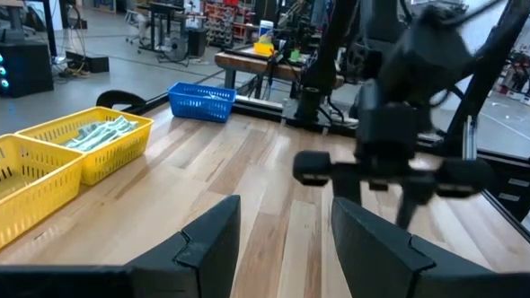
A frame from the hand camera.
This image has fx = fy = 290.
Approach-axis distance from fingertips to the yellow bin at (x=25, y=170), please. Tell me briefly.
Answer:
25.3 cm in the pointing direction.
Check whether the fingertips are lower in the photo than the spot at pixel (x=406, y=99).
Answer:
Yes.
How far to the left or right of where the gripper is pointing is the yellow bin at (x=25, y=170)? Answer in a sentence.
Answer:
That's 31.9 cm to the left.
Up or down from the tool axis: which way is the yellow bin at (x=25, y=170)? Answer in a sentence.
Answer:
It's down.
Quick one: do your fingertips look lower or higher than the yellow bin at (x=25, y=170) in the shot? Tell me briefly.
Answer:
In the shot, the fingertips appear lower than the yellow bin at (x=25, y=170).
